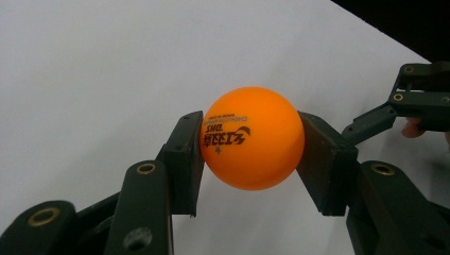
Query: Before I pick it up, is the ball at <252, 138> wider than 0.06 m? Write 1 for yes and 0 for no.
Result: 0
